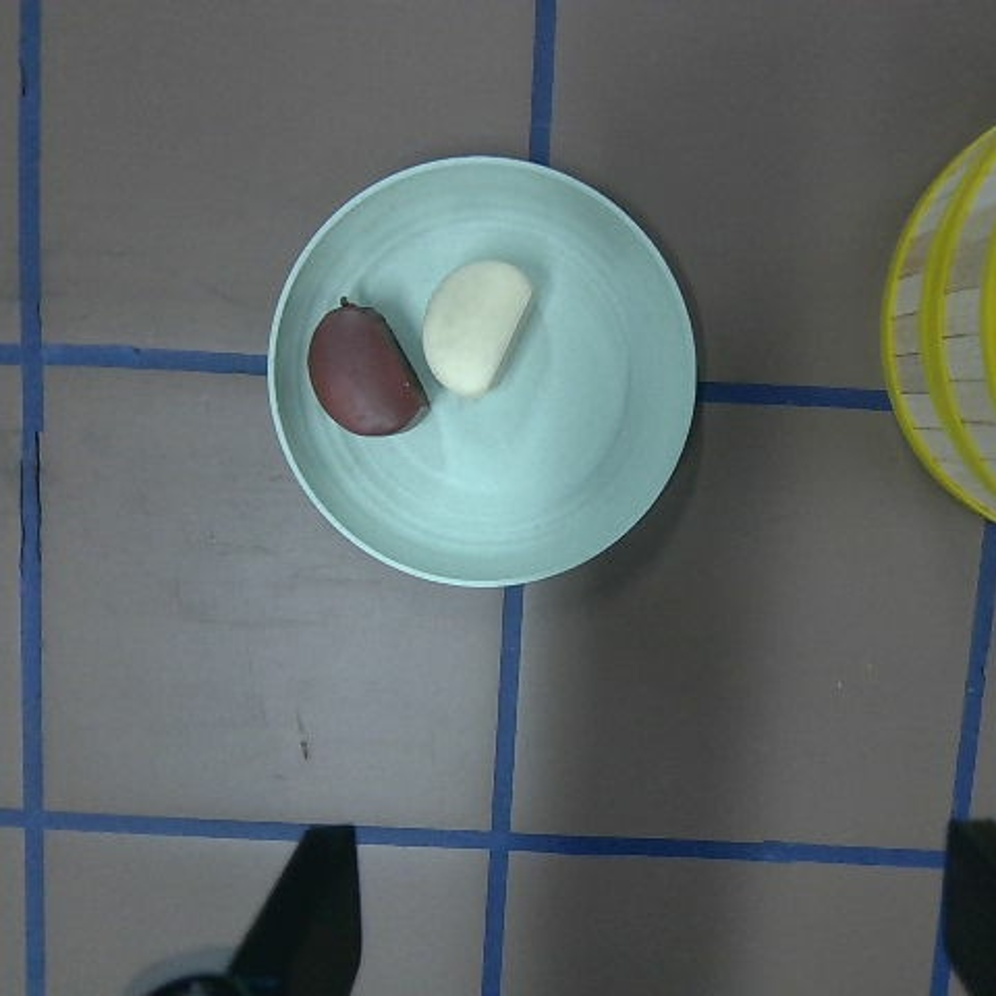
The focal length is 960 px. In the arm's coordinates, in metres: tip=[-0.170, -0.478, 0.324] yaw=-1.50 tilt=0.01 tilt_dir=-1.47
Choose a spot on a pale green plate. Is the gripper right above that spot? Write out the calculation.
Pale green plate: pixel (515, 482)
Going straight down, the gripper lands at: (587, 555)
Offset right in the image ≈ -0.035 m
Offset up in the image ≈ 0.035 m
Image right, in the arm's axes = (cos(yaw), sin(yaw)) = (cos(-1.50), sin(-1.50)) = (0.071, -0.997)
Image up, in the arm's axes = (-sin(yaw), cos(yaw)) = (0.997, 0.071)
Move = offset right × image right + offset up × image up = -0.035 × (0.071, -0.997) + 0.035 × (0.997, 0.071) = (0.032, 0.037) m
Goal = tip + move = (-0.170, -0.478) + (0.032, 0.037) = (-0.138, -0.441) m
Length of the move = √(0.032² + 0.037²) = 0.049 m
Lined up (within 0.02 m)? 0.049 ≥ 0.02, so no
